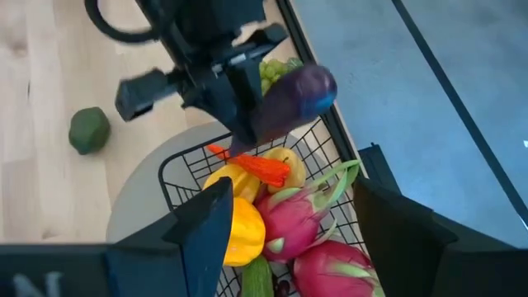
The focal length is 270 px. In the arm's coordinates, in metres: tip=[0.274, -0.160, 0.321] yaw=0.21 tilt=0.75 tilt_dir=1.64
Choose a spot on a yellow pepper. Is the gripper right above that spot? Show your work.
Yellow pepper: at (248, 229)
Spot straight below the gripper: (248, 232)
Gap right in the picture ~ 0.001 m
Gap up in the picture ~ 0.003 m
Picture right, in the arm's axes = (cos(yaw), sin(yaw)) = (cos(0.21), sin(0.21)) = (0.978, 0.208)
Picture up, in the arm's axes = (-sin(yaw), cos(yaw)) = (-0.208, 0.978)
Move = gap right * picture right + gap up * picture up = 0.001 * (0.978, 0.208) + 0.003 * (-0.208, 0.978) = (0.000, 0.003) m
New position = tip + move = (0.274, -0.160) + (0.000, 0.003) = (0.274, -0.157) m
Distance to move = sqrt(0.000**2 + 0.003**2) = 0.003 m
Lined up (within 0.02 m)? 0.003 < 0.02, so yes
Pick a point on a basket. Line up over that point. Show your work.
Basket: at (195, 160)
Spot straight below the gripper: (248, 232)
Gap right in the picture ~ -0.080 m
Gap up in the picture ~ 0.119 m
Picture right, in the arm's axes = (cos(yaw), sin(yaw)) = (cos(0.21), sin(0.21)) = (0.978, 0.208)
Picture up, in the arm's axes = (-sin(yaw), cos(yaw)) = (-0.208, 0.978)
Move = gap right * picture right + gap up * picture up = -0.080 * (0.978, 0.208) + 0.119 * (-0.208, 0.978) = (-0.103, 0.100) m
New position = tip + move = (0.274, -0.160) + (-0.103, 0.100) = (0.171, -0.060) m
Distance to move = sqrt((-0.103)**2 + 0.100**2) = 0.144 m
Lined up before moving (within 0.02 m)? 0.144 >= 0.02, so no
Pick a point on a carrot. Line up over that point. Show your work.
Carrot: at (270, 170)
Spot straight below the gripper: (248, 232)
Gap right in the picture ~ 0.029 m
Gap up in the picture ~ 0.080 m
Picture right, in the arm's axes = (cos(yaw), sin(yaw)) = (cos(0.21), sin(0.21)) = (0.978, 0.208)
Picture up, in the arm's axes = (-sin(yaw), cos(yaw)) = (-0.208, 0.978)
Move = gap right * picture right + gap up * picture up = 0.029 * (0.978, 0.208) + 0.080 * (-0.208, 0.978) = (0.012, 0.084) m
New position = tip + move = (0.274, -0.160) + (0.012, 0.084) = (0.286, -0.076) m
Distance to move = sqrt(0.012**2 + 0.084**2) = 0.085 m
Lined up before moving (within 0.02 m)? 0.085 >= 0.02, so no
